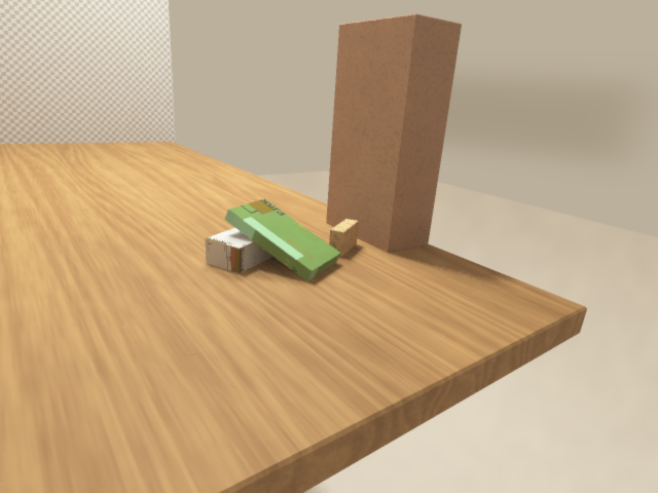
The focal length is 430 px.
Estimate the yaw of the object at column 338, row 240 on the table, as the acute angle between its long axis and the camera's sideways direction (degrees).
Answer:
68°
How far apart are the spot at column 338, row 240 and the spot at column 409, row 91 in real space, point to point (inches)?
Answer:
7 inches
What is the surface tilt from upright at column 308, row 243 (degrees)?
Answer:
67°
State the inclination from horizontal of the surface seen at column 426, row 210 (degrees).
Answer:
90°
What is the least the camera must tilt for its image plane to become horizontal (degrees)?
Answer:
70°
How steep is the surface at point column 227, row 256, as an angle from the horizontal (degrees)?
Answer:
90°
